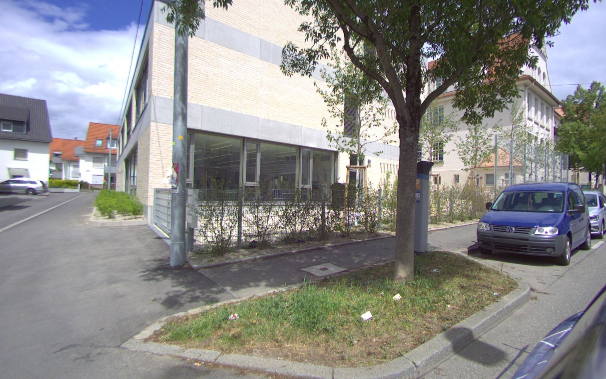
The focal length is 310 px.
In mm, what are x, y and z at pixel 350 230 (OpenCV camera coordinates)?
(1392, 1164, 8459)

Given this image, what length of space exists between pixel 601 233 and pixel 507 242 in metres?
6.26

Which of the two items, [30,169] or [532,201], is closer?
[532,201]

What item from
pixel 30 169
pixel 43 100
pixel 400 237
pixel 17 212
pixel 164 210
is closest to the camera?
pixel 400 237

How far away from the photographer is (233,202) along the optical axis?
613 centimetres

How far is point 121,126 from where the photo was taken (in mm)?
30871

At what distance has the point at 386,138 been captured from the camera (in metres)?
20.8

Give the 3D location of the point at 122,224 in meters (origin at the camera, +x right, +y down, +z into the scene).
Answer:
(-6.12, 1.29, 10.90)

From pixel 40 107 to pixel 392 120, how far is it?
43438 millimetres

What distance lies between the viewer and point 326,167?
61.6 feet

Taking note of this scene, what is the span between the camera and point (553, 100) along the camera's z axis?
1439 inches

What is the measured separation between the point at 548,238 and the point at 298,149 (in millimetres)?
11574

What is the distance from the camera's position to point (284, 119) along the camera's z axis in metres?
15.3

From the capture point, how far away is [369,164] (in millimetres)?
9920

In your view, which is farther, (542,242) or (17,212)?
(17,212)

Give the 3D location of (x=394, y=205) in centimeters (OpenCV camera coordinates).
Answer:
(292, 57, 957)

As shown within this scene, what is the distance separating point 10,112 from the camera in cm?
3637

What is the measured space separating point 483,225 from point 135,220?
1087cm

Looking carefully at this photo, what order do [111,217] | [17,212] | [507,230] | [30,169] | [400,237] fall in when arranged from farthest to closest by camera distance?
[30,169], [17,212], [111,217], [400,237], [507,230]

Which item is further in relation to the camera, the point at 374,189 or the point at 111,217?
the point at 111,217

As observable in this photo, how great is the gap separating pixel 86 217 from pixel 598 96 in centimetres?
5855

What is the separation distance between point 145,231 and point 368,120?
7.82m

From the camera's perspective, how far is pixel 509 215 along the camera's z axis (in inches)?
286
